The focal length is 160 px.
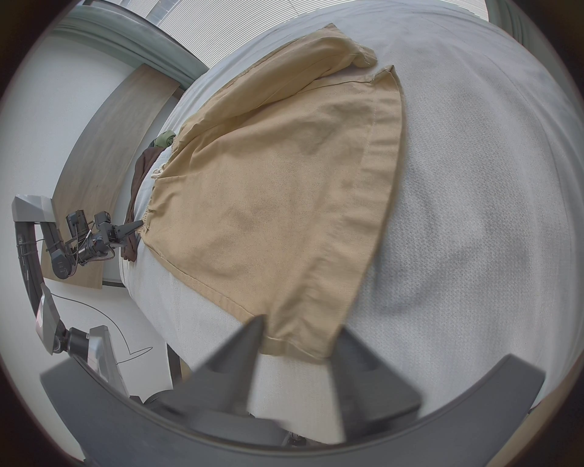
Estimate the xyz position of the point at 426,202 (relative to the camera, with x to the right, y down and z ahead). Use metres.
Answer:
(0.081, -0.019, 0.076)

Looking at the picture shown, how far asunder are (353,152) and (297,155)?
4.9 cm

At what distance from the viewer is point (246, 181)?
15.8 cm

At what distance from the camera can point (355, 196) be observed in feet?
0.312

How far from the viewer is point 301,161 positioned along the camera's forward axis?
0.127 metres

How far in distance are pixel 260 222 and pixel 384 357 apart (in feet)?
0.442

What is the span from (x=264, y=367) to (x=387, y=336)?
0.099 metres

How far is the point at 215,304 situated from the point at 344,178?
0.166 m

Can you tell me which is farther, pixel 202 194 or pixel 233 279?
pixel 202 194

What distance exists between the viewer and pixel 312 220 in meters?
0.111

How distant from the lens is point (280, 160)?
140mm

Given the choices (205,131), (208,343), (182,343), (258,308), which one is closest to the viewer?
(258,308)

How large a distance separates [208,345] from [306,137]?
236mm

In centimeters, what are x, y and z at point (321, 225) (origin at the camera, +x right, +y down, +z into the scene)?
(2.0, -0.5, 10.4)

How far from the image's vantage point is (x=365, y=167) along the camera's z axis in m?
0.096

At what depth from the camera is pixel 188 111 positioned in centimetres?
43.8

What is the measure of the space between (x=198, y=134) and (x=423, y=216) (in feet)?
0.984

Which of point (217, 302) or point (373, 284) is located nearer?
point (373, 284)

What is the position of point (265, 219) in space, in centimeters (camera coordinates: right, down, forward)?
(-2.2, -1.2, 13.4)

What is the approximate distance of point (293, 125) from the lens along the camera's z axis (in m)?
0.135

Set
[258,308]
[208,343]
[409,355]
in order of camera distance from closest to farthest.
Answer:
[409,355] → [258,308] → [208,343]

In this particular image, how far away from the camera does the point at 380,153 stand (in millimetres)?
93

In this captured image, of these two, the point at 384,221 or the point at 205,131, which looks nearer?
the point at 384,221
